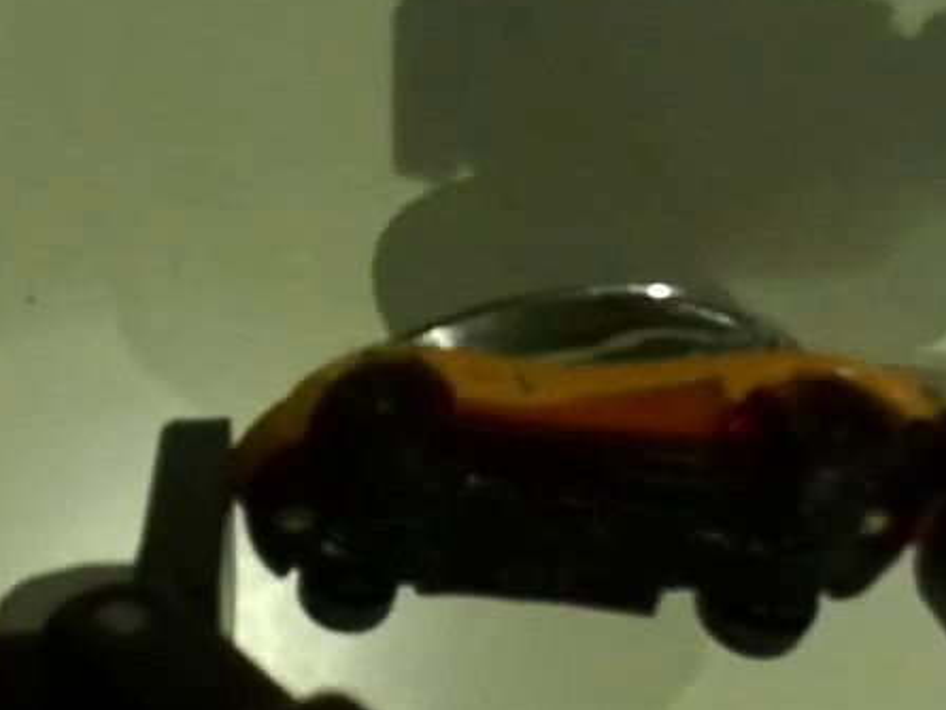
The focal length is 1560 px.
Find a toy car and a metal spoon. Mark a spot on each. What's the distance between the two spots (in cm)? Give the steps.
Toy car: at (451, 472), depth ≈ 15.2 cm
Metal spoon: at (594, 324), depth ≈ 18.8 cm
Gap across the image ≈ 2.5 cm
Depth gap = 18.8 - 15.2 = 3.6 cm
Total distance = sqrt(gap across the image^2 + depth gap^2) = sqrt(2.5^2 + 3.6^2) = 4.4 cm
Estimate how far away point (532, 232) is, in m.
0.190
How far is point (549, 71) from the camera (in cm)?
18.3
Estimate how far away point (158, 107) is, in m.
0.194
